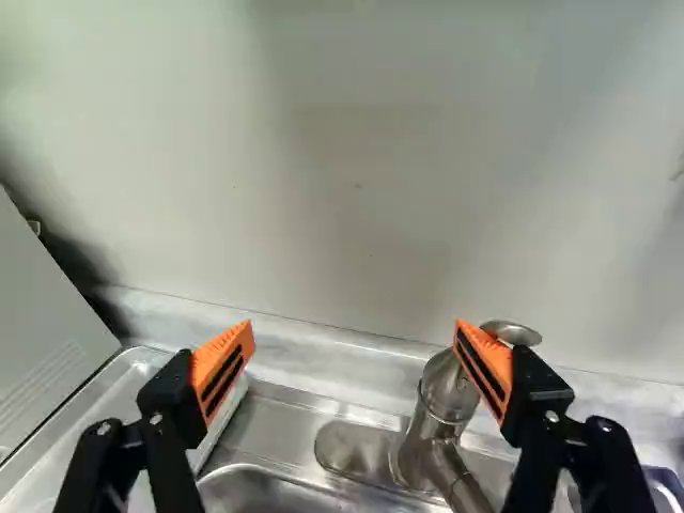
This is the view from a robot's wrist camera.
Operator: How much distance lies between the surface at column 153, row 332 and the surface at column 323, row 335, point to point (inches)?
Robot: about 11.8 inches
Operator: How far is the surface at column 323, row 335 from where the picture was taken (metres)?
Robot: about 0.350 metres
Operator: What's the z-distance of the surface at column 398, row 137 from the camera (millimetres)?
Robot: about 204 millimetres
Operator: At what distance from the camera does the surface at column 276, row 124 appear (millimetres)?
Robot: about 219 millimetres
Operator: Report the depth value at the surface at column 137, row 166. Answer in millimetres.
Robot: about 277 millimetres
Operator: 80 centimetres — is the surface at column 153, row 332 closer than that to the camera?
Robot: yes
